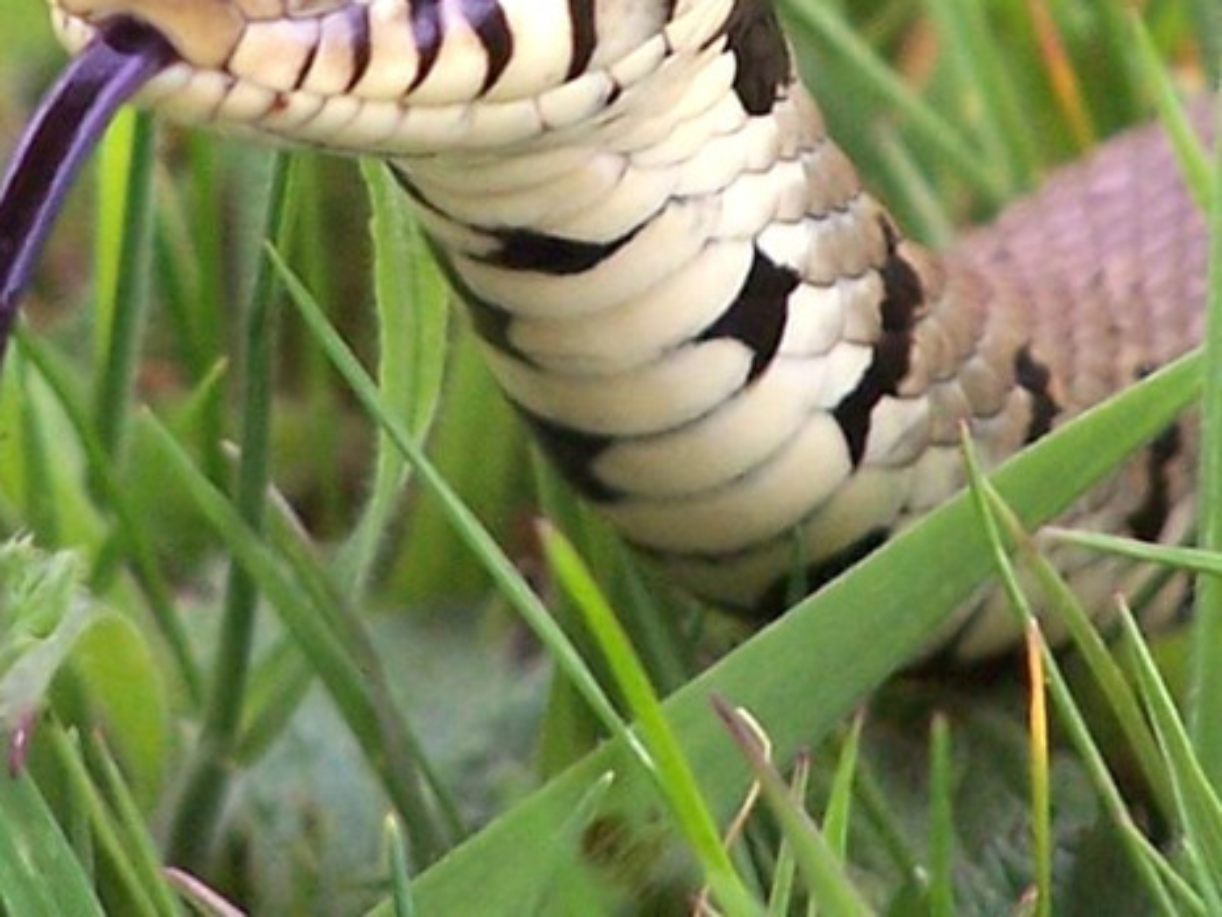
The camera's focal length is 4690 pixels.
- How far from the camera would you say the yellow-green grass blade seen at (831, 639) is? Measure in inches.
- Close to 6.8 inches.
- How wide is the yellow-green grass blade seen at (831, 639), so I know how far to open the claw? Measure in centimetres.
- Somewhere near 0.4 centimetres.
